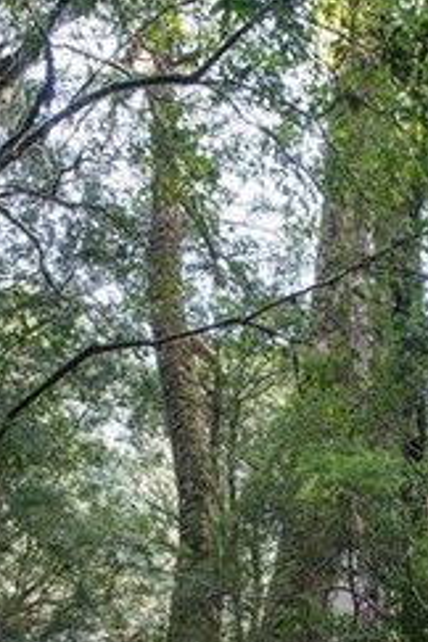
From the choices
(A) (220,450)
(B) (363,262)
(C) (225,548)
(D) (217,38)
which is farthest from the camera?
(A) (220,450)

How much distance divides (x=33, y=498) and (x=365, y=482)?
15934mm

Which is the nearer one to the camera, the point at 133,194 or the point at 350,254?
the point at 350,254

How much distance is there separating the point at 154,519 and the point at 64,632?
8292 millimetres

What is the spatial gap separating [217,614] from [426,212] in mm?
5179

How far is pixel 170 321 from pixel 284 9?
23.5 feet

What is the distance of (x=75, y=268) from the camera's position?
13.3 meters

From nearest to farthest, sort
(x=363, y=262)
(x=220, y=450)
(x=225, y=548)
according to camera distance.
1. (x=363, y=262)
2. (x=225, y=548)
3. (x=220, y=450)

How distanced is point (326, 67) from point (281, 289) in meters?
5.19

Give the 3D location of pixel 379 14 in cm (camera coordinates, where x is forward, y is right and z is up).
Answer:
(667, 97, 174)

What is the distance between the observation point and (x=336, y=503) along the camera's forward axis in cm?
711

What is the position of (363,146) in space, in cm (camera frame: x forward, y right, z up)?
(769, 102, 116)

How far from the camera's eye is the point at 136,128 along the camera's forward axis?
10.7m

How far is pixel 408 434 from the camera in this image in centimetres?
714

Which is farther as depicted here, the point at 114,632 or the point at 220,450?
the point at 114,632

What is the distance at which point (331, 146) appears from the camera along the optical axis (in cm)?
771

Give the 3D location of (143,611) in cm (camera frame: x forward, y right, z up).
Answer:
(2467, -164, -664)

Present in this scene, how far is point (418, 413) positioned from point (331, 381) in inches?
35.2

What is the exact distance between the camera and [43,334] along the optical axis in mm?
9126

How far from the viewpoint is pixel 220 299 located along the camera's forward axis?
40.1 feet

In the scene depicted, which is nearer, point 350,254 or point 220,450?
point 350,254

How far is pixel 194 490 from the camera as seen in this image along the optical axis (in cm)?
1269

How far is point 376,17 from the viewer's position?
22.1ft
